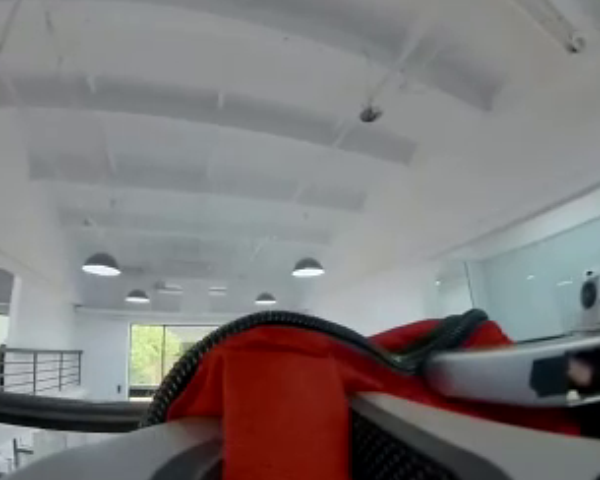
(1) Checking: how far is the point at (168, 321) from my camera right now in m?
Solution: 6.79 m.
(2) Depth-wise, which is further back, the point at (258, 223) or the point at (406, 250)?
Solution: The point at (258, 223).
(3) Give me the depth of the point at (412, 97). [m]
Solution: 2.94 m.
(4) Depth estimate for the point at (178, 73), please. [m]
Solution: 2.68 m.
